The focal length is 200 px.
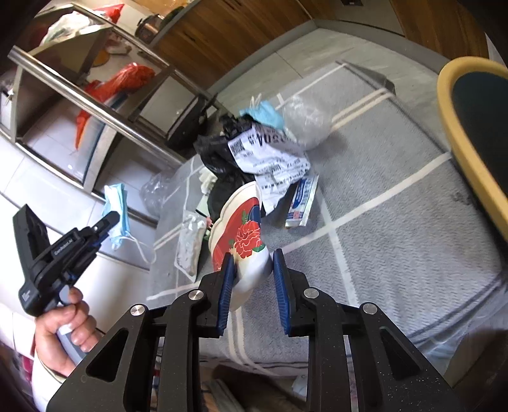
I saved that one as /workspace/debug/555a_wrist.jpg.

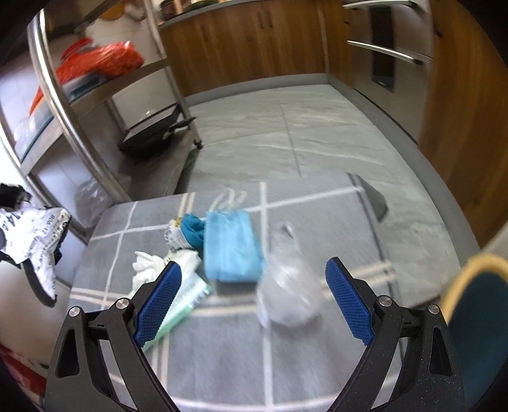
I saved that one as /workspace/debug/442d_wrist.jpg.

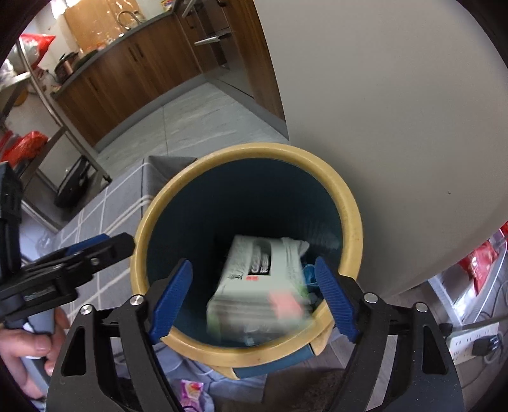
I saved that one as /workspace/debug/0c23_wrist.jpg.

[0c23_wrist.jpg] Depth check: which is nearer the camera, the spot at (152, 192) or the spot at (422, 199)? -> The nearer one is the spot at (422, 199).
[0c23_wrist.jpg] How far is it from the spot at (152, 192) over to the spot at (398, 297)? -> Roughly 53.3 cm in a straight line.
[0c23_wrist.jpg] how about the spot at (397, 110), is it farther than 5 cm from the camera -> yes
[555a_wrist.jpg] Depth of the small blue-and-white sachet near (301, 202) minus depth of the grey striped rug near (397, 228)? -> About 5.5 cm further away.
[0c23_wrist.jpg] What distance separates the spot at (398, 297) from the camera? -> The camera is 28.9 cm from the spot at (398, 297).
